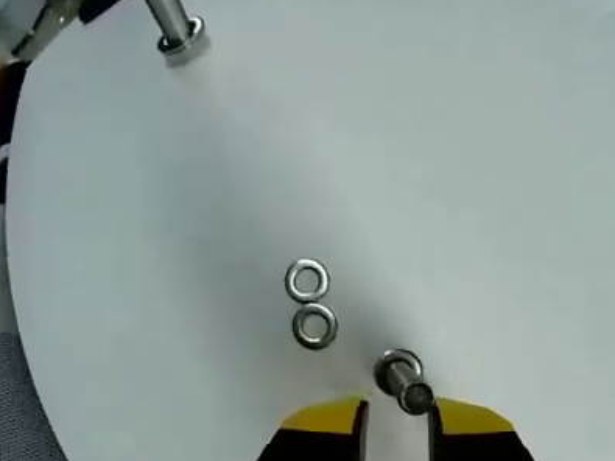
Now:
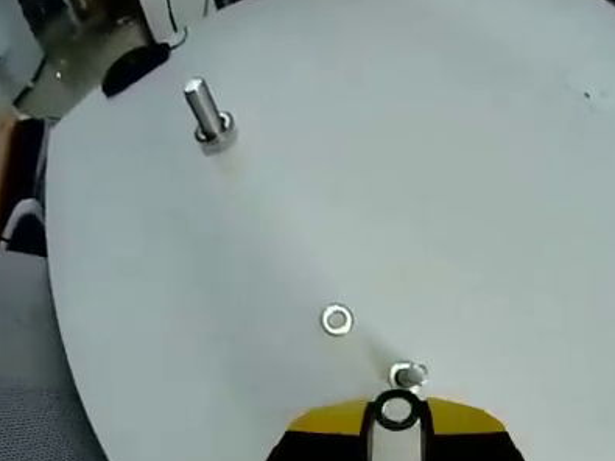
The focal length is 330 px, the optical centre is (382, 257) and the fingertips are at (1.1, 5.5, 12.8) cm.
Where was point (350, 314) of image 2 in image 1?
[326, 274]
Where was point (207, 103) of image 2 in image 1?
[171, 3]
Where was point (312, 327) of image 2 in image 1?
[281, 295]
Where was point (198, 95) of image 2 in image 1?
out of view
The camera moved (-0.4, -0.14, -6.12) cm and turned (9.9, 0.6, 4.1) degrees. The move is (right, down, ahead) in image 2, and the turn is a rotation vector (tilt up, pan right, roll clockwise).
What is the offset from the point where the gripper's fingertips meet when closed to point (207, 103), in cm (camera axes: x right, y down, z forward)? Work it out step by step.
Match in image 1: (171, 3)
Lens distortion: too large to triangulate
Estimated depth ≈ 20.7 cm
Right of the camera ≈ -13.4 cm
Down from the camera ≈ -11.8 cm
From the fingertips = (right, down, depth) - fingertips = (-13.4, -11.8, 20.7) - (1.1, 5.5, 12.8) = (-14.5, -17.3, 7.9) cm
Between the fingers? no
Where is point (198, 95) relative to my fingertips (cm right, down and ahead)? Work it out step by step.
Match in image 1: out of view, so can't triangulate
Estimated depth ≈ 19.5 cm
Right of the camera ≈ -13.7 cm
Down from the camera ≈ -12.0 cm
From the fingertips = (right, down, depth) - fingertips = (-13.7, -12.0, 19.5) - (1.1, 5.5, 12.8) = (-14.8, -17.5, 6.7) cm
Between the fingers? no
